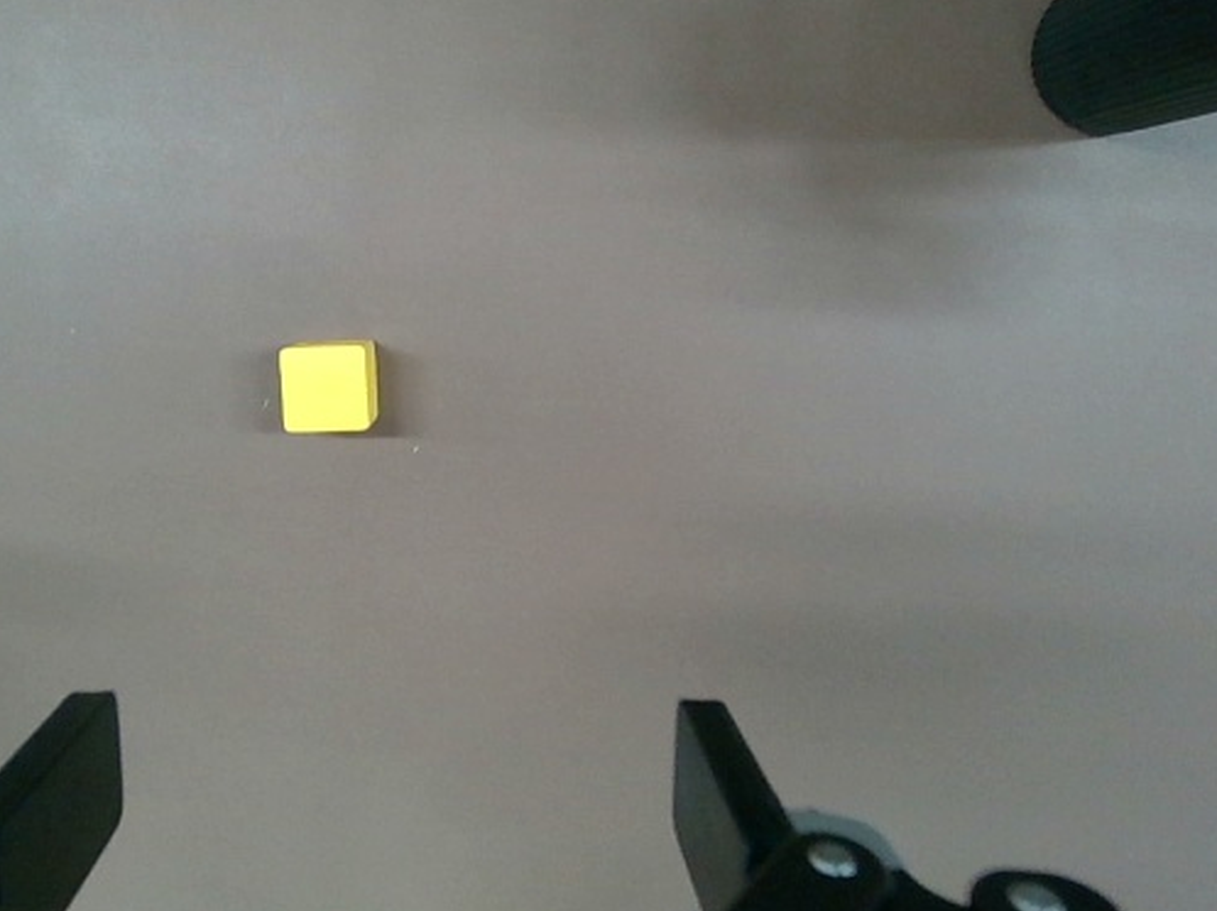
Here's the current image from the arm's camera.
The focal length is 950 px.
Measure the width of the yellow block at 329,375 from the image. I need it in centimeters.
Around 5.4 cm.

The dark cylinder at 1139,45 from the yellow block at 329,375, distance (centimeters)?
Around 44.1 cm.

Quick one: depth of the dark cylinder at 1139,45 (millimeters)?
Around 448 mm.

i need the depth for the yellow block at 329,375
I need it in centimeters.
Around 54.3 cm.

